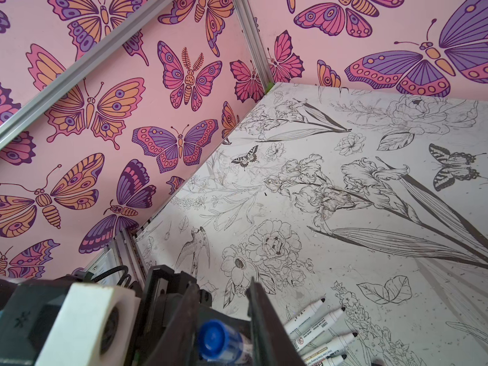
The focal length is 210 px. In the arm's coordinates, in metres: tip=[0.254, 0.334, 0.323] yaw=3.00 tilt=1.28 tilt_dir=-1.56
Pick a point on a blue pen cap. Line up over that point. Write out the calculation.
Blue pen cap: pixel (220, 338)
Spot straight below the gripper: (322, 358)
Offset right in the image ≈ -0.003 m
Offset up in the image ≈ -0.015 m (as if seen from straight overhead; perspective puts the point's pixel above the landing spot)
Image right, in the arm's axes = (cos(yaw), sin(yaw)) = (cos(3.00), sin(3.00)) = (-0.990, 0.141)
Image up, in the arm's axes = (-sin(yaw), cos(yaw)) = (-0.141, -0.990)
Move = offset right * image right + offset up * image up = -0.003 * (-0.990, 0.141) + (-0.015) * (-0.141, -0.990) = (0.005, 0.014) m
New position = tip + move = (0.254, 0.334) + (0.005, 0.014) = (0.259, 0.348) m
Length of the move = sqrt(0.005^2 + 0.014^2) = 0.015 m
Lined up already (within 0.02 m)? 0.015 < 0.02, so yes
